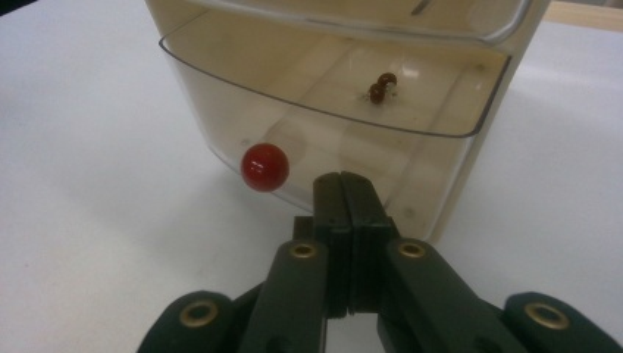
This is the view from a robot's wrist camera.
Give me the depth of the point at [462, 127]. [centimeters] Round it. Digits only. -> 17
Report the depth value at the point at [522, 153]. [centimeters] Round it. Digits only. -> 18
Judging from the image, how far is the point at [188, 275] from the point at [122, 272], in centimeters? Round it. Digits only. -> 3
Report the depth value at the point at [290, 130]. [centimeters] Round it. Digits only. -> 18
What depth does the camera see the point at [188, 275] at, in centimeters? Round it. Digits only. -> 15
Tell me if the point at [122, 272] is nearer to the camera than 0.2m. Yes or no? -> yes
